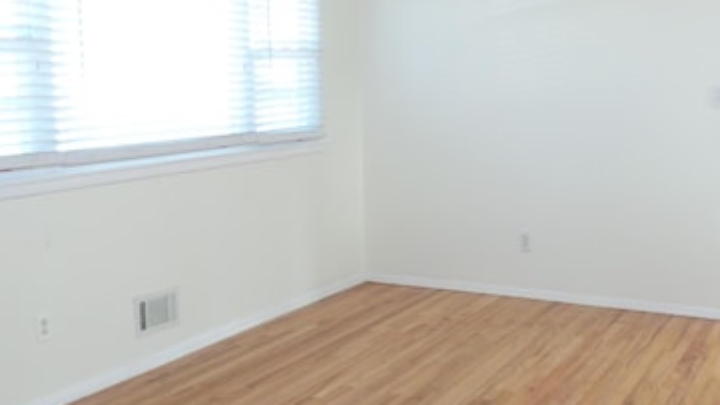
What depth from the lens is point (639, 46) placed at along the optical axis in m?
4.96

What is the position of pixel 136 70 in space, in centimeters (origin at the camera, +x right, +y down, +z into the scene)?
(-109, -65, 424)

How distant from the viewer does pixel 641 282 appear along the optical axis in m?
5.14

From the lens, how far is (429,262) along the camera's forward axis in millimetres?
5929

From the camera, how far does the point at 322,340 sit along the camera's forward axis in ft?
15.7

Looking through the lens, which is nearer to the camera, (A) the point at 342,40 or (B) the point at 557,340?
(B) the point at 557,340

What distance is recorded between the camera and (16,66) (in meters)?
3.65

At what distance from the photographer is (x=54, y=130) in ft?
12.6

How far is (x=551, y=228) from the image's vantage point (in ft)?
17.8

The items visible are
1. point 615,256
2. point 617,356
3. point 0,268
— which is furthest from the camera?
point 615,256

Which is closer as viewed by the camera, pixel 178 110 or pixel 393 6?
pixel 178 110

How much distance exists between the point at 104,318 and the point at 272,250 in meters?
1.29

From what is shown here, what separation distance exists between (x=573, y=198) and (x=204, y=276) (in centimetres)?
233

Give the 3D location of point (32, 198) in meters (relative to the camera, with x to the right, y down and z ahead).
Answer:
(-1.39, -0.02, 3.76)

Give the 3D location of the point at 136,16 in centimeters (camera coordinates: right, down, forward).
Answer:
(-108, -91, 421)

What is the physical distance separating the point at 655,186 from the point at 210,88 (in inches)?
106

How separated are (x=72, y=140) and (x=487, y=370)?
7.38 feet

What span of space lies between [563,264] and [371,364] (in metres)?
1.69

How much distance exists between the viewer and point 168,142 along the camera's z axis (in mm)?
4423

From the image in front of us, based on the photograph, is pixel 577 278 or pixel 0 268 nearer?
pixel 0 268

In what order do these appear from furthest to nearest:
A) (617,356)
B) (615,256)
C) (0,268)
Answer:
(615,256), (617,356), (0,268)

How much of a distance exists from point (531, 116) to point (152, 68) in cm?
241

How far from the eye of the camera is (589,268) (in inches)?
209
